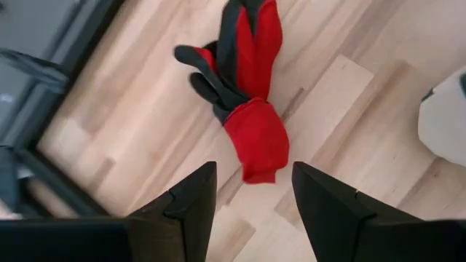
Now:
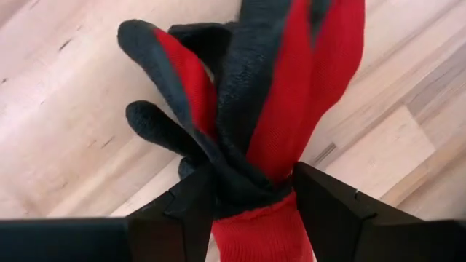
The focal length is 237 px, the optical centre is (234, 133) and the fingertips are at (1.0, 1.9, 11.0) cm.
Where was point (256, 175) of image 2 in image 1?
[241, 93]
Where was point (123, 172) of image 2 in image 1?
[192, 130]
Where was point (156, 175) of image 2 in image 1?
[206, 129]
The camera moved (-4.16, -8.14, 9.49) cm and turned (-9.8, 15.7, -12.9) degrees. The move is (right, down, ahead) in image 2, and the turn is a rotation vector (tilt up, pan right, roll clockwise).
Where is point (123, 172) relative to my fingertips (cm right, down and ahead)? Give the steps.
Same point in image 1: (192, 130)
Lens distortion: small
Without the rotation = (192, 130) rotated by (9.8, -15.7, 12.9) degrees = (125, 68)
Parallax in y = 68 − 172 = -104 px
Pixels from centre = 68 − 133 = -65 px
Depth = (focal length × move down − pixels from centre × move ahead) / parallax = (237 × (-8.14) − (-65) × 9.49) / (-104) = (-1929.18 − (-616.85)) / (-104) = -1312.33 / (-104) = 12.6 cm
Right of the camera = (x − centre x) × depth / focal length = (123 − 234) × 12.6 / 237 = -5.9 cm
Down from the camera = (y − centre y) × depth / focal length = (172 − 133) × 12.6 / 237 = 2.1 cm
From the fingertips = (right, down, depth) − fingertips = (-5.9, 2.1, 12.6) − (1.0, 1.9, 11.0) = (-6.9, 0.2, 1.6) cm
Between the fingers? no
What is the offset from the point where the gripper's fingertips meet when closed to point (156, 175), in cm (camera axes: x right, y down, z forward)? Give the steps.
Same point in image 1: (206, 129)
Lens distortion: small
Without the rotation = (206, 129) rotated by (9.8, -15.7, 12.9) degrees = (142, 72)
Parallax in y = 72 − 175 = -103 px
Pixels from centre = 72 − 133 = -61 px
Depth = (focal length × move down − pixels from centre × move ahead) / parallax = (237 × (-8.14) − (-61) × 9.49) / (-103) = (-1929.18 − (-578.89)) / (-103) = -1350.29 / (-103) = 13.1 cm
Right of the camera = (x − centre x) × depth / focal length = (156 − 234) × 13.1 / 237 = -4.3 cm
Down from the camera = (y − centre y) × depth / focal length = (175 − 133) × 13.1 / 237 = 2.3 cm
From the fingertips = (right, down, depth) − fingertips = (-4.3, 2.3, 13.1) − (1.0, 1.9, 11.0) = (-5.3, 0.4, 2.1) cm
Between the fingers? no
